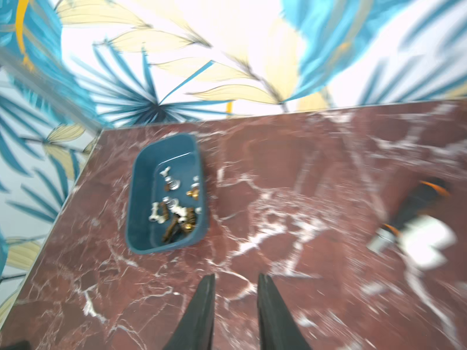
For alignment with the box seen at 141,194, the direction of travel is left.
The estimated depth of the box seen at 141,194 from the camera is 45.7 centimetres.
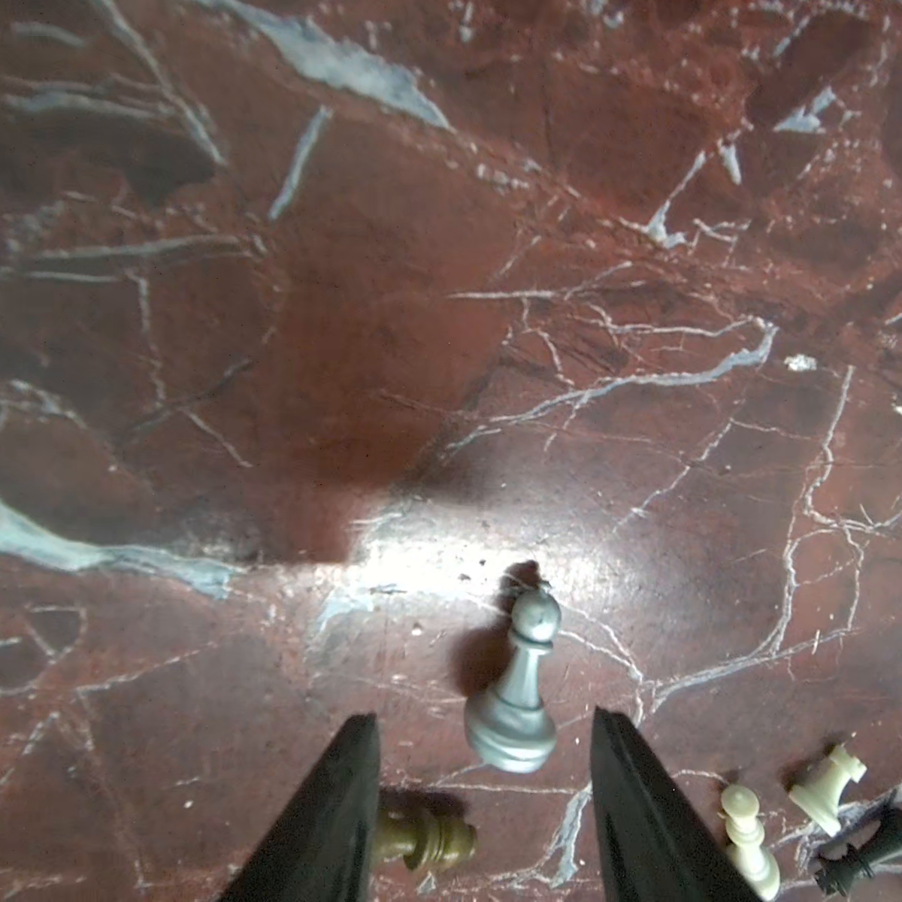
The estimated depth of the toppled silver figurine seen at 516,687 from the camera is 14.3 centimetres.
